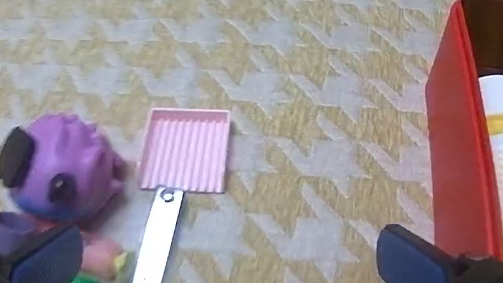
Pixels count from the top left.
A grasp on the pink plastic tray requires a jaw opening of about forty-two millimetres.
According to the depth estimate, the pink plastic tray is two hundred thirty-three millimetres from the camera.
